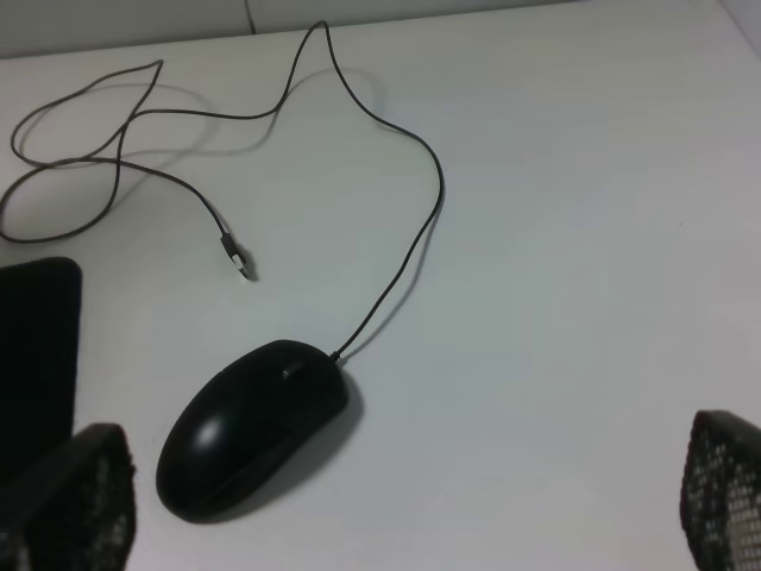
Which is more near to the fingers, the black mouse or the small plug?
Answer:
The black mouse.
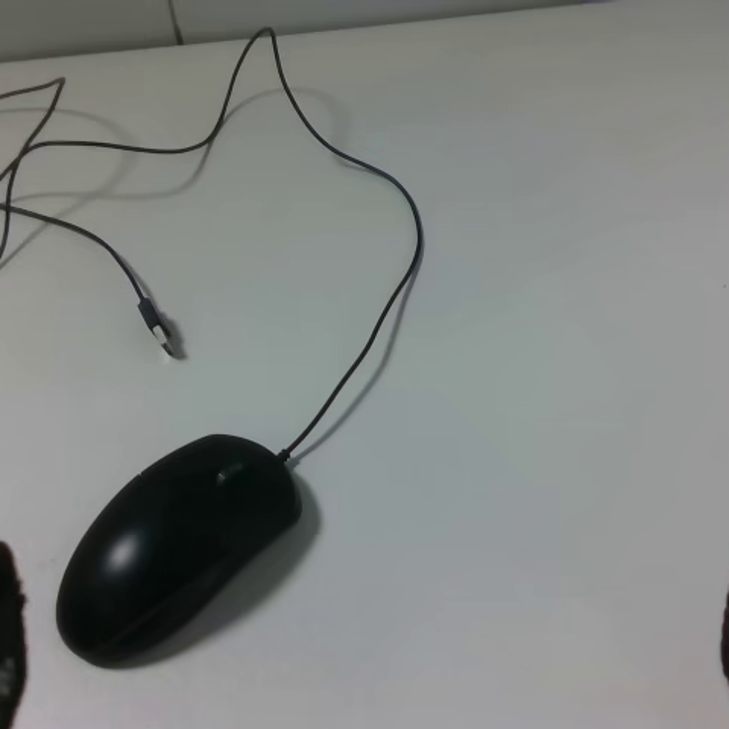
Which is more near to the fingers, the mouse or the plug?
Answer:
The mouse.
